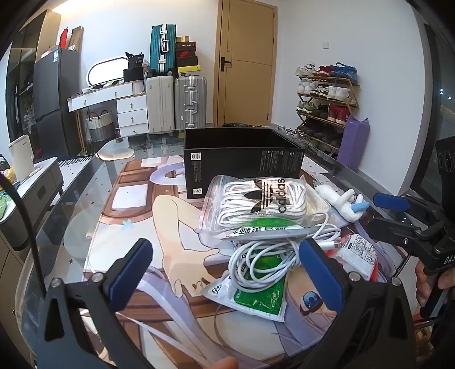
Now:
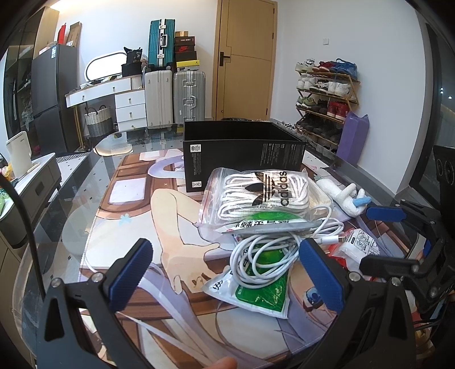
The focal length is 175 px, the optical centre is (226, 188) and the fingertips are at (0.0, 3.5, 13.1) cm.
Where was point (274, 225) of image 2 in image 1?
[271, 232]
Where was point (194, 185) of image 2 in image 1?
[195, 192]
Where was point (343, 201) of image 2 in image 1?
[341, 207]
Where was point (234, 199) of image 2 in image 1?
[234, 206]
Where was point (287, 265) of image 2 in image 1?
[284, 270]
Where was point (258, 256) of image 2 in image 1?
[255, 261]
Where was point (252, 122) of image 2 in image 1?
[252, 128]
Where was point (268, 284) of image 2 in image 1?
[266, 289]
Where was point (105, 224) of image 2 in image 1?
[108, 230]
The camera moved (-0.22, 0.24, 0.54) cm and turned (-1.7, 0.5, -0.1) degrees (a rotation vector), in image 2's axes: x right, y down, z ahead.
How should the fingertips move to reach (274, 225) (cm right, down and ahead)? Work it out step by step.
Same point in image 1: (271, 232)
Lens distortion: small
Corrected for the turn = (271, 232) rotated by (1.7, -0.5, 0.1) degrees = (269, 227)
Shift in x = 269 - 274 = -5 px, too small to triangulate
Estimated depth ~ 13.2 cm
Right of the camera ~ 3.8 cm
Down from the camera ~ 2.9 cm
Offset = (right, down, depth) - fingertips = (3.8, 2.9, 13.2) - (0.0, 3.5, 13.1) = (3.8, -0.6, 0.1) cm
Would closing now pinch that exact spot? maybe
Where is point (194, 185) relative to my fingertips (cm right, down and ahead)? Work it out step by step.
Same point in image 1: (195, 192)
Lens distortion: small
Corrected for the turn = (195, 192) rotated by (1.7, -0.5, 0.1) degrees = (193, 187)
Shift in y = 187 - 185 = 2 px, too small to triangulate
Estimated depth ~ 22.9 cm
Right of the camera = (x - centre x) * depth / focal length = (194 - 226) * 22.9 / 175 = -4.2 cm
Down from the camera = (y - centre y) * depth / focal length = (185 - 188) * 22.9 / 175 = -0.4 cm
Offset = (right, down, depth) - fingertips = (-4.2, -0.4, 22.9) - (0.0, 3.5, 13.1) = (-4.2, -3.9, 9.8) cm
Would closing now pinch that exact spot? no
